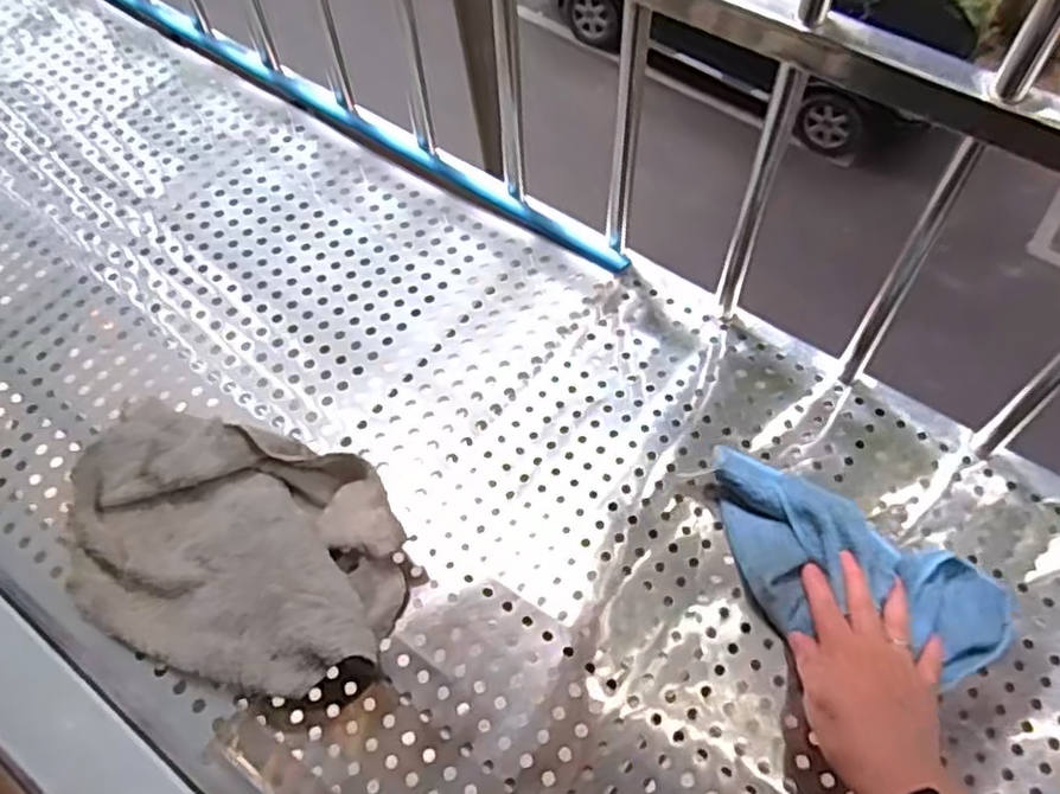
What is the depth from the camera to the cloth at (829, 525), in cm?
56.9
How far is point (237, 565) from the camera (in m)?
0.553
